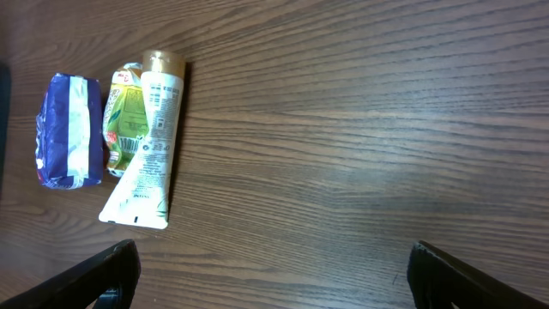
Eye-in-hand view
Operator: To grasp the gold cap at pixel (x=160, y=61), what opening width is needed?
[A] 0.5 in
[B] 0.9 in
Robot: [B] 0.9 in
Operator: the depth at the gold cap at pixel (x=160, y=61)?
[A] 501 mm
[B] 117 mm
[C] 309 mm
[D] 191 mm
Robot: [C] 309 mm
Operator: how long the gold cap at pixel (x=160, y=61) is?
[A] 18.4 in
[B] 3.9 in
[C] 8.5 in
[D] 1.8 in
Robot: [D] 1.8 in
